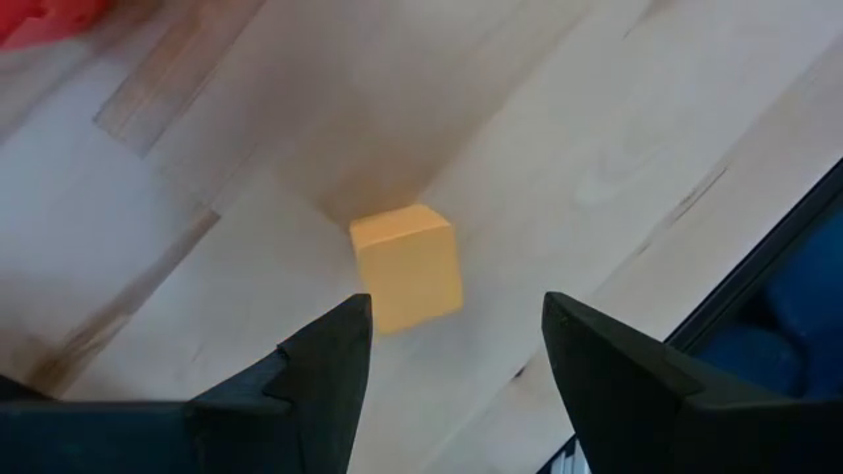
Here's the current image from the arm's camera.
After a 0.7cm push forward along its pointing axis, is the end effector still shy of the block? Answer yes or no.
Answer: Yes
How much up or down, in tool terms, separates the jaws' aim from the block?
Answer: 1.5cm up
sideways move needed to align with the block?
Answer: 1.7cm left
